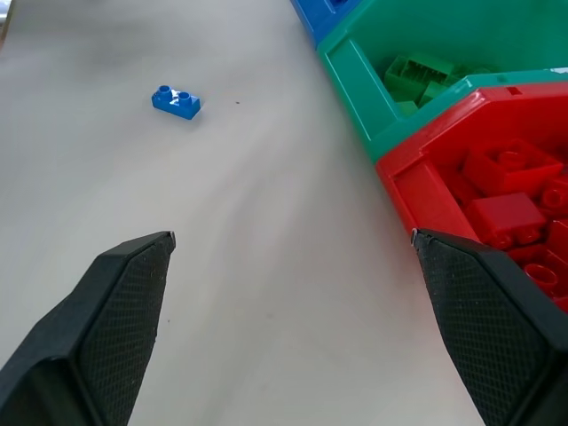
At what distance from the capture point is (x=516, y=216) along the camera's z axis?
16.9 cm

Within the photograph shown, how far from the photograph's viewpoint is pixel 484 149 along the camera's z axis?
19.3 centimetres

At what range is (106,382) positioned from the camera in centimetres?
6.2

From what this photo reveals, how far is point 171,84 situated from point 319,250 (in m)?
0.18

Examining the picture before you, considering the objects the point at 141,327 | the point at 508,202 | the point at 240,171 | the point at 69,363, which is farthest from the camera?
the point at 240,171

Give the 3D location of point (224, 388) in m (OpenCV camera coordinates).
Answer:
(-0.024, 0.079, 0.156)

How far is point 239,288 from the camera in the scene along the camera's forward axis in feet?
0.61

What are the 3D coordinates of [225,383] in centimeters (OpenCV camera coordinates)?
(-2.4, 7.8, 15.7)

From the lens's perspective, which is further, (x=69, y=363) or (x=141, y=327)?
(x=141, y=327)

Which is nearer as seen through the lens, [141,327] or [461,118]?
[141,327]

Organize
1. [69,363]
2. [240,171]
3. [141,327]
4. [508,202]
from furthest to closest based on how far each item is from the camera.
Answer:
[240,171] → [508,202] → [141,327] → [69,363]

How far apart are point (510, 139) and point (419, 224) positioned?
76 millimetres

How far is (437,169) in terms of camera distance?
19.9 cm

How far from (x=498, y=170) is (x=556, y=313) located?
0.14 metres

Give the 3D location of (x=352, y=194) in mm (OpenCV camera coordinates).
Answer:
(48, -12, 229)

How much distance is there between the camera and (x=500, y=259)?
2.87 inches

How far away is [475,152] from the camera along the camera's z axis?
192 mm

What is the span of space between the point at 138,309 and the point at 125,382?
15 millimetres

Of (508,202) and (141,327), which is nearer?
(141,327)

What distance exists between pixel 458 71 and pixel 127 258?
288mm

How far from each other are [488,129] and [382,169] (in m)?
0.06

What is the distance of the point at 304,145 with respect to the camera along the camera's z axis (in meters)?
0.25

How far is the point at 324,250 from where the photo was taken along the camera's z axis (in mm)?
204
